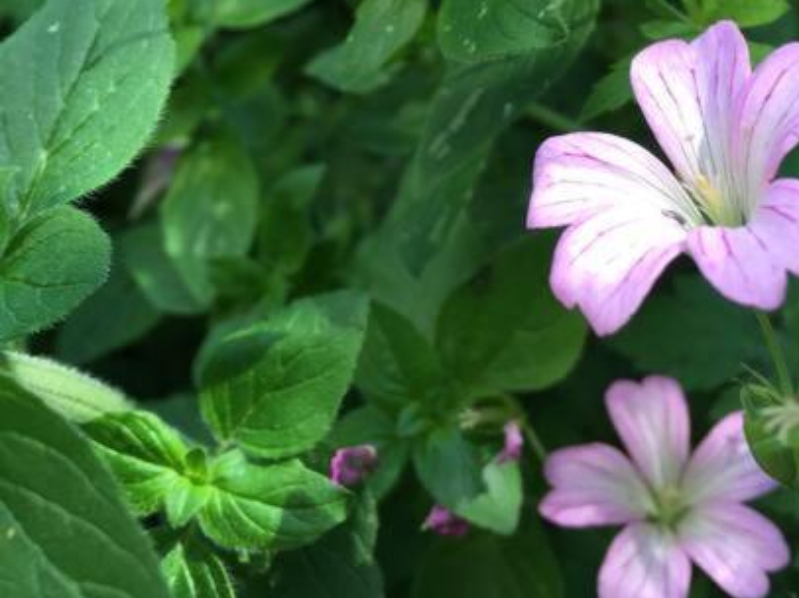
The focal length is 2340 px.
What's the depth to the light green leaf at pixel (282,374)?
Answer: 8.3 inches from the camera.
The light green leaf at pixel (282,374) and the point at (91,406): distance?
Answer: ~0.7 inches
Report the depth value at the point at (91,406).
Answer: 8.3 inches or so.
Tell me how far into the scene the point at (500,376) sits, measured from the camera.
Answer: 9.2 inches from the camera.
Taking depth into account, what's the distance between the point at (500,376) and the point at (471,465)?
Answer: The distance is about 0.4 inches.
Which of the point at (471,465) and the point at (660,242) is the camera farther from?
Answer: The point at (471,465), it's more distant.
